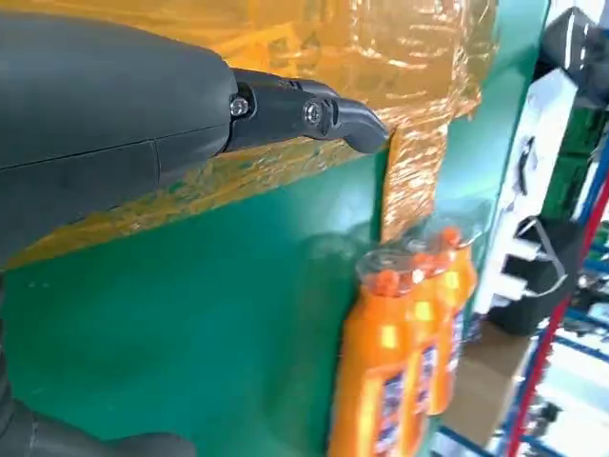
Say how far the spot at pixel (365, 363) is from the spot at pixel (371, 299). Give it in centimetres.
6.5 centimetres
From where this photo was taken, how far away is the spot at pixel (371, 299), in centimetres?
40.5 centimetres
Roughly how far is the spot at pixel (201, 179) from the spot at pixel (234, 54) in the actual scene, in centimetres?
7.2 centimetres
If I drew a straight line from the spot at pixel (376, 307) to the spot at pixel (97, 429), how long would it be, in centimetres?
26.1 centimetres
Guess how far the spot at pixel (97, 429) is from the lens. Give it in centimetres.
23.3 centimetres
